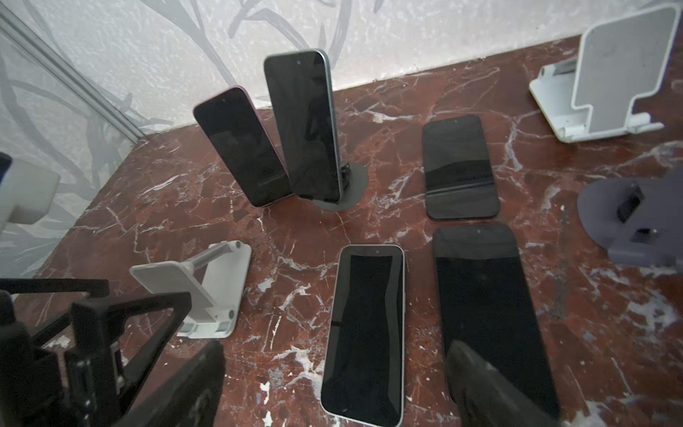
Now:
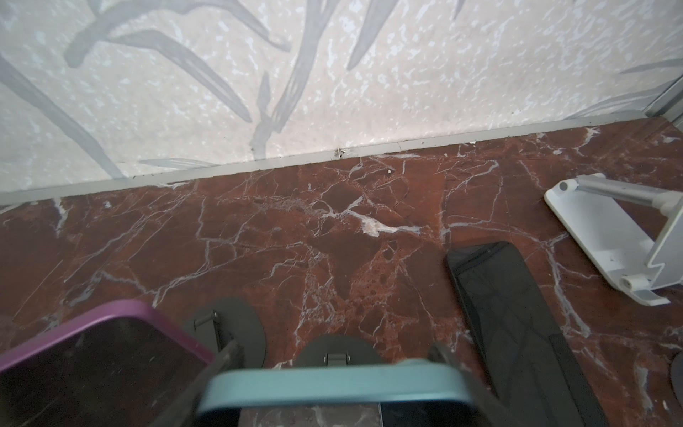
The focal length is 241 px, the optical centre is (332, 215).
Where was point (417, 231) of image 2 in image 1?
[411, 117]
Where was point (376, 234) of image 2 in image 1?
[381, 121]
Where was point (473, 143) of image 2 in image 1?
[483, 58]
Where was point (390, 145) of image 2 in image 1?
[412, 69]
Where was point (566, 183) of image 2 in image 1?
[544, 68]
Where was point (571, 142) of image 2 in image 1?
hidden
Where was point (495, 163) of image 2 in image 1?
[497, 69]
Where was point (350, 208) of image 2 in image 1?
[369, 109]
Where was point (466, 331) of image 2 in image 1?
[422, 167]
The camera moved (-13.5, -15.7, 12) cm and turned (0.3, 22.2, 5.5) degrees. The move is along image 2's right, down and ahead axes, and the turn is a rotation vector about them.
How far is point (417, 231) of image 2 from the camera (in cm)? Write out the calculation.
Match in image 1: (411, 117)
Lens distortion: small
With the camera's turn undone = (411, 117) rotated by (-0.3, -22.2, -5.5) degrees = (306, 120)
Disparity in x = 306 - 417 = -111 px
Pixels from centre = 306 - 332 = -26 px
Depth = (focal length * move right - pixels from centre * move ahead) / disparity = (241 * (-13.5) - (-26) * 12) / (-111) = (-3253.5 - (-312)) / (-111) = -2941.5 / (-111) = 26.5 cm
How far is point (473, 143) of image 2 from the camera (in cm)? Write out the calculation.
Match in image 1: (483, 58)
Lens distortion: small, but non-square pixels can throw off triangulation
Depth by eye ~ 32.6 cm
